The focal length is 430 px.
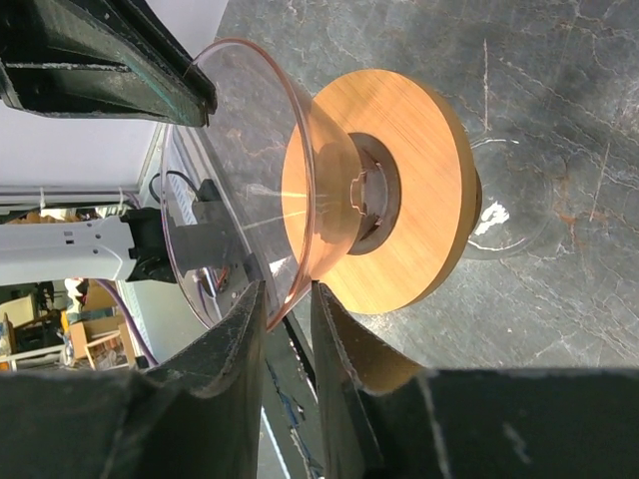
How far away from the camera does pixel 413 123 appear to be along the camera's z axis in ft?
0.616

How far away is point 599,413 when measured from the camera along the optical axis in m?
0.033

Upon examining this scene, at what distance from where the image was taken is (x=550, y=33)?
0.278 m

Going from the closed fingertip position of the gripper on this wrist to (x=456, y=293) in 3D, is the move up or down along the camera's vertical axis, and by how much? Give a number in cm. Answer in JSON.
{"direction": "down", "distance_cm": 2.5}

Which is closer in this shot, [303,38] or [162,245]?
[303,38]

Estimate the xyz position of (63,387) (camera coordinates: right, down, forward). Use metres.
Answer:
(-0.020, 0.012, 0.032)

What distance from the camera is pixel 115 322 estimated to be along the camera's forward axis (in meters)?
3.107

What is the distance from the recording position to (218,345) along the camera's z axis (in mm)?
89

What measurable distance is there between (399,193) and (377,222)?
18mm

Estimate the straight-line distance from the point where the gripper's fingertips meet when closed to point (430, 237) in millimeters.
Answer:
71

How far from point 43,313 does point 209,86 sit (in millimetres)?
5202

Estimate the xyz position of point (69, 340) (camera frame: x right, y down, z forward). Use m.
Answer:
(-1.862, 0.754, 3.080)

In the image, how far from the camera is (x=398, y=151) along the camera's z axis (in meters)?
0.195

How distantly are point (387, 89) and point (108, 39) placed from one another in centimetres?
11.8

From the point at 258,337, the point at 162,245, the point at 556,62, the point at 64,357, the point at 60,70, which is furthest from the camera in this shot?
the point at 64,357

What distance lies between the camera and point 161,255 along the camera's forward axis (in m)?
0.502

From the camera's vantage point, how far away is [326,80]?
43.4 centimetres

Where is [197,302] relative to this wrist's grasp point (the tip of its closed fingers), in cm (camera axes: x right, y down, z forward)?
(-4.5, 1.1, 4.2)

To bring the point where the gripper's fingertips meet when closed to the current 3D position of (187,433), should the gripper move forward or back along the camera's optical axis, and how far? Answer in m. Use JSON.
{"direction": "back", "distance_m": 0.103}

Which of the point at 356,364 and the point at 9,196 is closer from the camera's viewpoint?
the point at 356,364

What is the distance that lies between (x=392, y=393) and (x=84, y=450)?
0.026 m

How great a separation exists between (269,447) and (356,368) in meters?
0.553

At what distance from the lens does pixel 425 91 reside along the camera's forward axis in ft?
0.600

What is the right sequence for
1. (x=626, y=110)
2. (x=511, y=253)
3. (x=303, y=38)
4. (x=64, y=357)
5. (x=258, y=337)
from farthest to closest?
(x=64, y=357)
(x=303, y=38)
(x=511, y=253)
(x=626, y=110)
(x=258, y=337)

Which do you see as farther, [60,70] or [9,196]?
[9,196]

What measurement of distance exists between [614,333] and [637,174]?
9.5cm

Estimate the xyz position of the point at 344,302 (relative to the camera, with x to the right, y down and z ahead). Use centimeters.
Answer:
(1.3, 3.3, 22.8)
